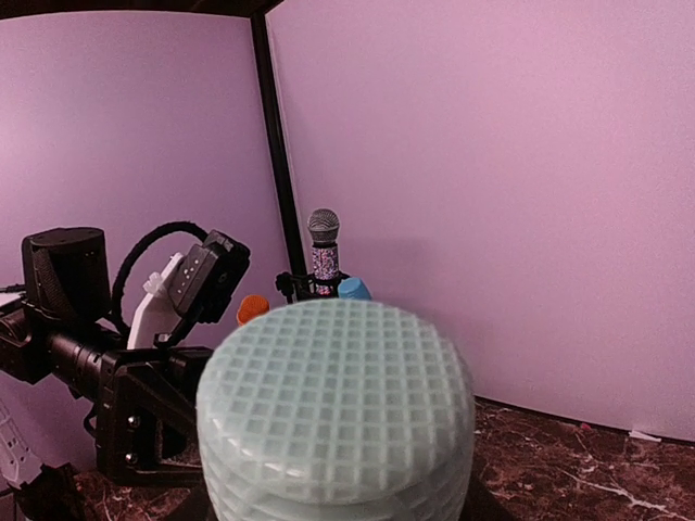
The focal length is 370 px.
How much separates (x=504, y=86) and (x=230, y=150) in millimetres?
623

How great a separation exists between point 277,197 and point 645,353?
88.8cm

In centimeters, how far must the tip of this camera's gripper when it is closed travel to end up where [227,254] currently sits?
14.0

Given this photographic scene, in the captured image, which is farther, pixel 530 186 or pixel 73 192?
pixel 73 192

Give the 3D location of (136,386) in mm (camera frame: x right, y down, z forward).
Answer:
(-96, 60, 153)

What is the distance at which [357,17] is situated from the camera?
0.65 m

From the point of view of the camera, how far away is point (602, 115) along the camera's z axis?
0.42m

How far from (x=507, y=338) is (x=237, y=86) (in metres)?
0.84

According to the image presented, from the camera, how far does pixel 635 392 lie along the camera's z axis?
1.522ft

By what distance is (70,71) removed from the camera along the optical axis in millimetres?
554

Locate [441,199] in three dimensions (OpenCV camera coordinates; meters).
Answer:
(0.191, -0.114, 0.659)

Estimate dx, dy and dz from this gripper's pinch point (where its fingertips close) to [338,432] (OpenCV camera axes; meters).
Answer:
(0.000, -0.028, -0.046)

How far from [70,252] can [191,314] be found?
0.10 meters

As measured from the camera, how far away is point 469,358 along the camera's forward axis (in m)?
0.70

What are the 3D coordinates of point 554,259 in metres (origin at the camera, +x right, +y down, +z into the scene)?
(0.352, -0.002, 0.535)

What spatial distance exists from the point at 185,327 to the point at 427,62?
1.976ft

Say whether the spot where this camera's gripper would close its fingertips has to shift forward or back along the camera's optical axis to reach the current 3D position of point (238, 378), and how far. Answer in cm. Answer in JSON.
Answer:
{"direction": "back", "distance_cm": 3.6}

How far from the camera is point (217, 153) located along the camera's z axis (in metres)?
0.82

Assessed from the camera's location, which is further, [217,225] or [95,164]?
[217,225]

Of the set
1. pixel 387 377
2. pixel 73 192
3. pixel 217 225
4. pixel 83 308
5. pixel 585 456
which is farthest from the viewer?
pixel 217 225

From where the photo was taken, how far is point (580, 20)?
0.39 m

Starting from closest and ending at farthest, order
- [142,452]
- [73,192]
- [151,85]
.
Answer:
[142,452], [73,192], [151,85]

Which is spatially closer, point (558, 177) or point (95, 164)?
point (558, 177)

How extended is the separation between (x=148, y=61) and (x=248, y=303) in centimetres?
60.5

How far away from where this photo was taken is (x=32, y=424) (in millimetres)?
527

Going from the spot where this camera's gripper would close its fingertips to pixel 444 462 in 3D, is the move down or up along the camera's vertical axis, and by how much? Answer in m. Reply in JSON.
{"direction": "up", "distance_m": 0.023}

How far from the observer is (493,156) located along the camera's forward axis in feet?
1.85
